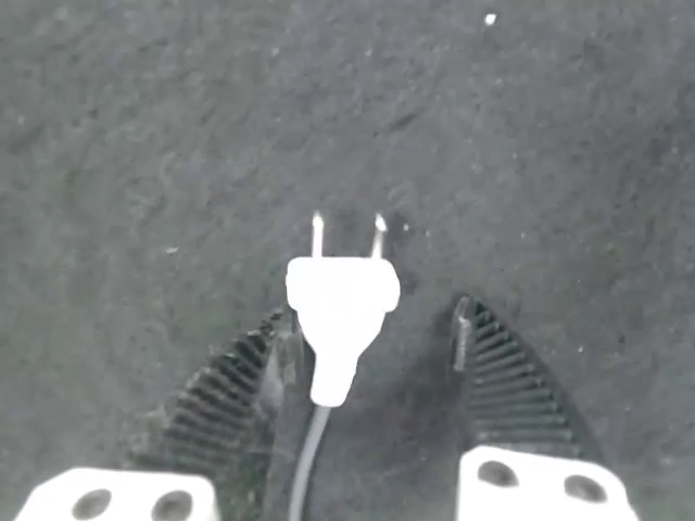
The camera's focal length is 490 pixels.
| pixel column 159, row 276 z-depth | 5 inches. |
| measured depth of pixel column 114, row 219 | 4 inches. |
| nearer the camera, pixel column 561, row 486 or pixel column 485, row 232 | Pixel column 561, row 486. |
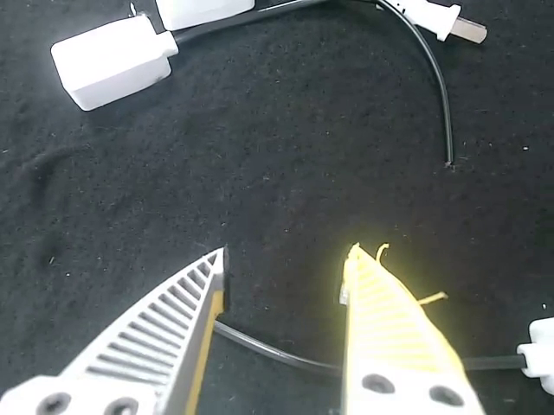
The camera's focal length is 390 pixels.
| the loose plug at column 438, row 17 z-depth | 7 inches. |
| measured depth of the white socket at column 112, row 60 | 7 inches. |
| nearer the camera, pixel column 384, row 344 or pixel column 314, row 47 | Pixel column 384, row 344. |
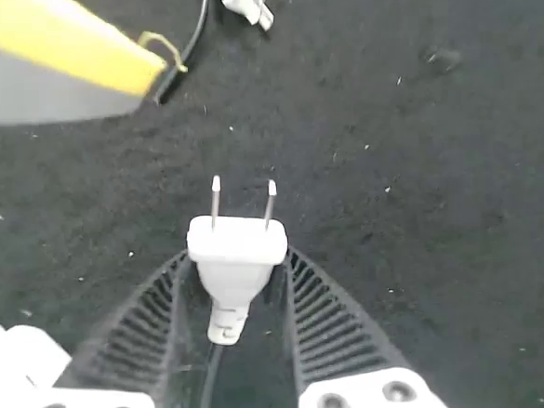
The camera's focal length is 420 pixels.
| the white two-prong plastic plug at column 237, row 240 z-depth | 4 inches. |
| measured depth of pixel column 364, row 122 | 8 inches. |
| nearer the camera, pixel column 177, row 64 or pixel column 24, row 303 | Pixel column 24, row 303. |
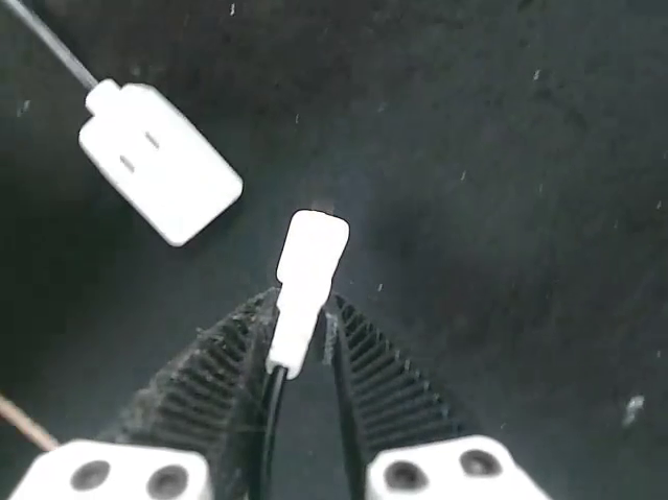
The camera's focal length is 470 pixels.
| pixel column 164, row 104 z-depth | 6 inches. |
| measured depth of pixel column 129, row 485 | 3 inches. |
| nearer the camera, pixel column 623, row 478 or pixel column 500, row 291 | Pixel column 500, row 291. |
